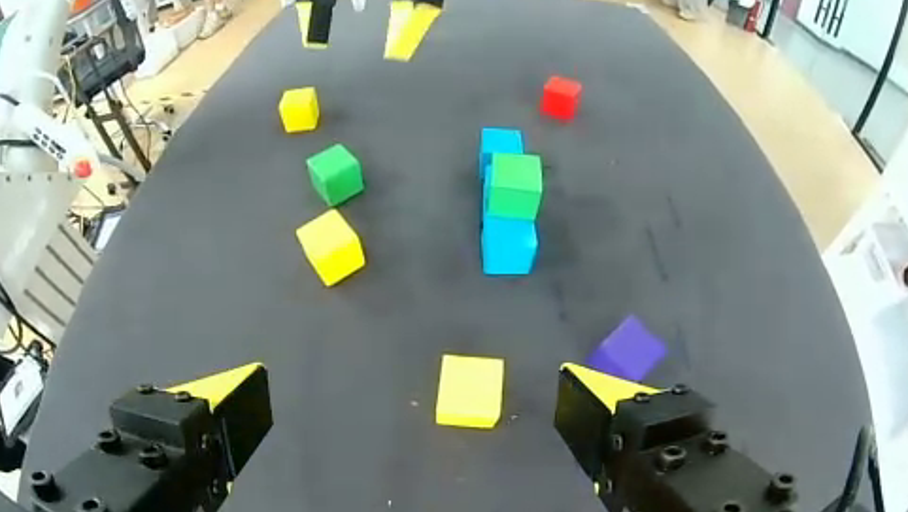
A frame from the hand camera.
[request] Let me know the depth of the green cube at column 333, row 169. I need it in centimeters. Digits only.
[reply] 28.2
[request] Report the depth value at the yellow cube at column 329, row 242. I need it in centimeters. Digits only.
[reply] 23.6
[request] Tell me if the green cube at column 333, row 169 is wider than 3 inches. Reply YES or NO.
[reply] NO
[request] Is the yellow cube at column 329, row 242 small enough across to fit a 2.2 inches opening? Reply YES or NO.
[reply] YES
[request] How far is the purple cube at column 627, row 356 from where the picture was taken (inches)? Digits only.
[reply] 7.2
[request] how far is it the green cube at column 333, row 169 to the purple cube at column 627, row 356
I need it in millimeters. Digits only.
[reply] 227
